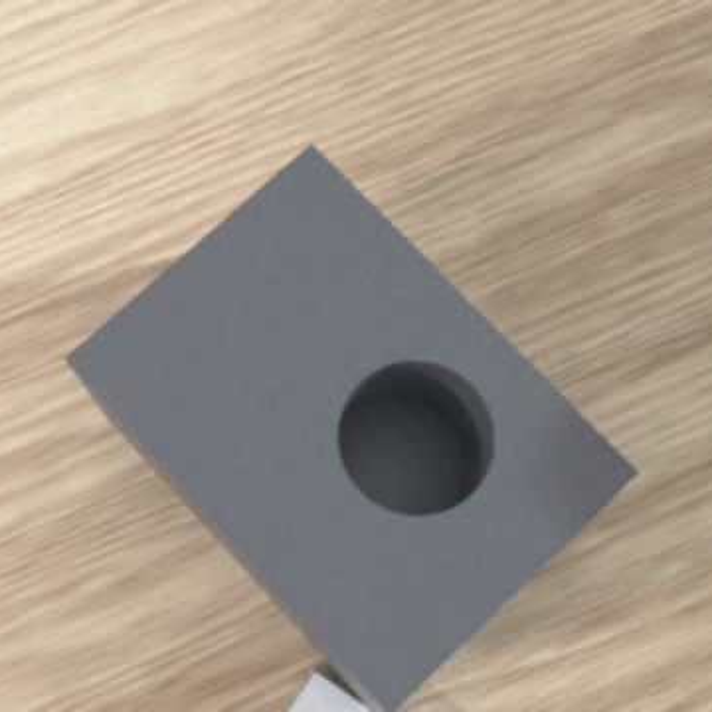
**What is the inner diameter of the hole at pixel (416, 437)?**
3.3 cm.

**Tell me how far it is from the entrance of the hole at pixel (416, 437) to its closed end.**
4.2 cm.

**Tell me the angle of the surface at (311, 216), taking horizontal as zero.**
0°.

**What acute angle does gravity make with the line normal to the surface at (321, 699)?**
0°.

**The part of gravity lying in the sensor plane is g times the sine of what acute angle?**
13°.

